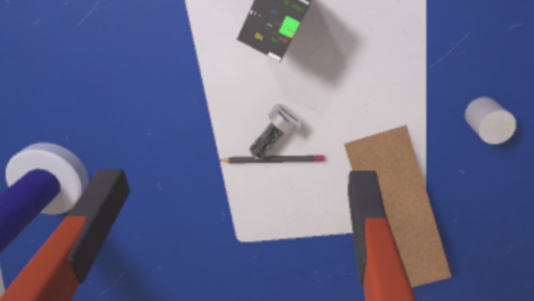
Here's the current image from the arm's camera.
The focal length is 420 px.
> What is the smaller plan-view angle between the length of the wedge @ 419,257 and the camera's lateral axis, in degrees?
69
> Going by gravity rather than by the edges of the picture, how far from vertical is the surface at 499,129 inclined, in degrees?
90
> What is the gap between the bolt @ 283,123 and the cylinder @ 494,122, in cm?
19.1
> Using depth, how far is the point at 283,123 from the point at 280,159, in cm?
6.6
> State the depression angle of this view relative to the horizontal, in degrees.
63
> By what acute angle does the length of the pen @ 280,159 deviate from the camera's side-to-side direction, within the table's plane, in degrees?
4
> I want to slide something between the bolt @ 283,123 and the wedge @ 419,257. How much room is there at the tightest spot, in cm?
6.1
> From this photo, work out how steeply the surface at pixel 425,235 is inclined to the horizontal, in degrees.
12
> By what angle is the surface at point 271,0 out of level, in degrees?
0
